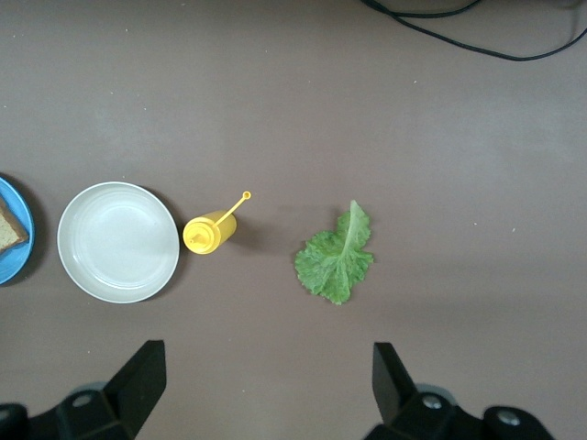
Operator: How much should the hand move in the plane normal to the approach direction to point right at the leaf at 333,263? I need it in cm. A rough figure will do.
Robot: Move 7 cm right and 5 cm down.
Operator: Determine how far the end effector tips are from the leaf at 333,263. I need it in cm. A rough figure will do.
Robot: About 41 cm.
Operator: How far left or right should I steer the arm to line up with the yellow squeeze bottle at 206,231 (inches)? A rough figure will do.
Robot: It comes to 4 in left.
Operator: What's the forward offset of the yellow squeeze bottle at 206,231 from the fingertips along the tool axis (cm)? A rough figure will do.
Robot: About 27 cm.
